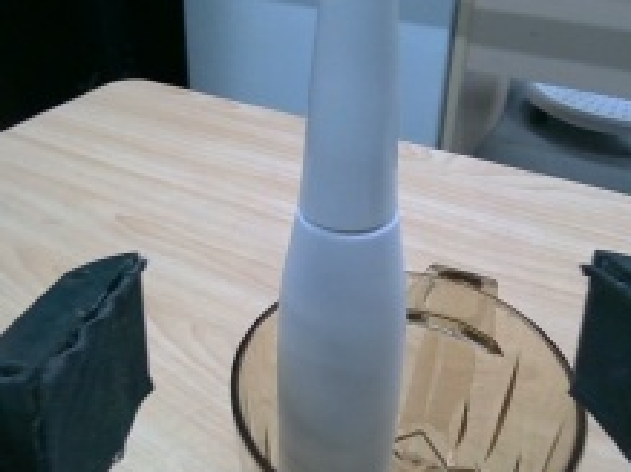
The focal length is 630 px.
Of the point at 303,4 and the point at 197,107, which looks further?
the point at 303,4

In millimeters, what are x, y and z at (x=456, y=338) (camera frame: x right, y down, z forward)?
(40, 29, 179)

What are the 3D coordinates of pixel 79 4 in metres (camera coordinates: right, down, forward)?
(-0.496, -0.488, 1.318)

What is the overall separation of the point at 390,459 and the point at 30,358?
7.9 centimetres

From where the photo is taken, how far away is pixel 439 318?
0.182 meters

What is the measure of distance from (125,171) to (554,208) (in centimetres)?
27.9

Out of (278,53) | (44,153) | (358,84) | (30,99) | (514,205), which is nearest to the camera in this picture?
(358,84)

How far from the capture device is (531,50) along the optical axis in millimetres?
1302

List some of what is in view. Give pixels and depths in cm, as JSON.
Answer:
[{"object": "white toothbrush", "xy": [350, 251], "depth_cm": 9.9}]

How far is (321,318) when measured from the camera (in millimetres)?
106

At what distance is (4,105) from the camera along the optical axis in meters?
1.321

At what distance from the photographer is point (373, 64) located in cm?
8.6

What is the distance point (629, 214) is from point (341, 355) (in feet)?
1.107

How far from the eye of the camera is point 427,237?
0.362m

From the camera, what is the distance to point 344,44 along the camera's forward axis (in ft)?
0.272

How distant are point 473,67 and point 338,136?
1.382 metres

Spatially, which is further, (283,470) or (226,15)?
(226,15)

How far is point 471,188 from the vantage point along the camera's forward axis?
0.409 metres
